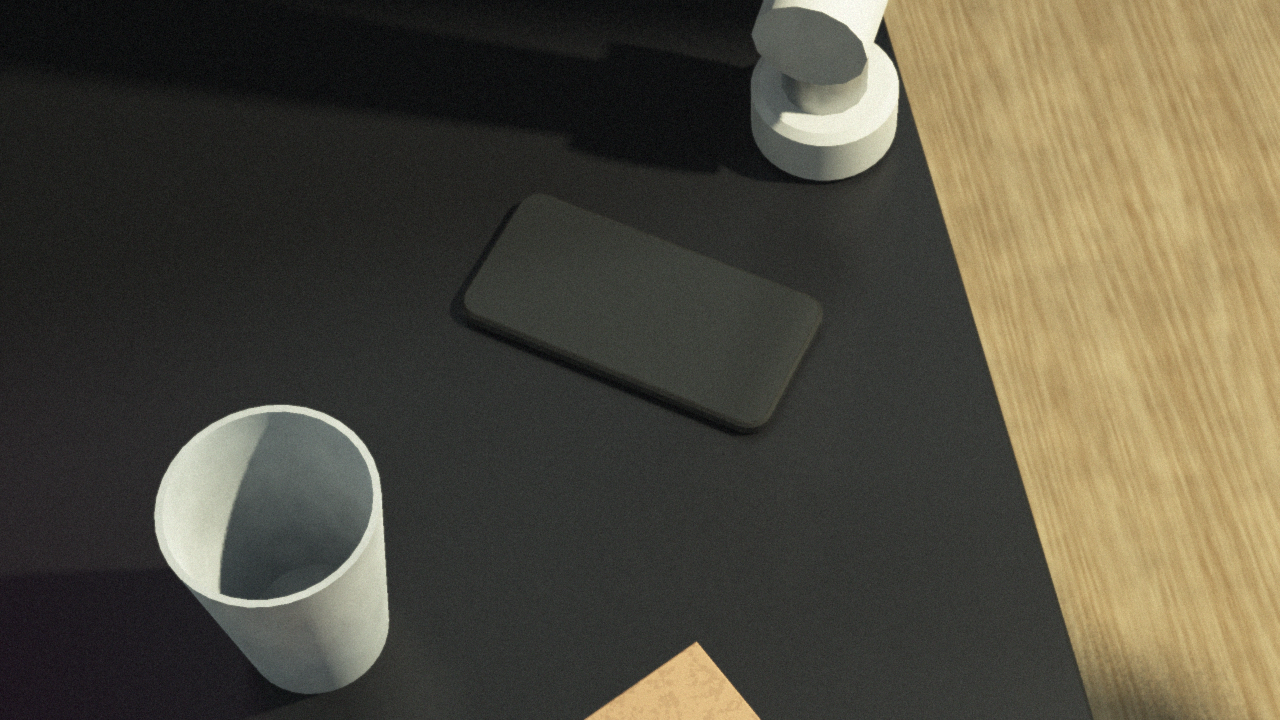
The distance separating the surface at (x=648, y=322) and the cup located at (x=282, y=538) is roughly 19.1 cm.
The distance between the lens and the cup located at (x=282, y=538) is 99.5 cm.
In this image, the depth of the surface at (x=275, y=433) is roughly 94.0 cm.
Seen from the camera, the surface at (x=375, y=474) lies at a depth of 91.2 cm.
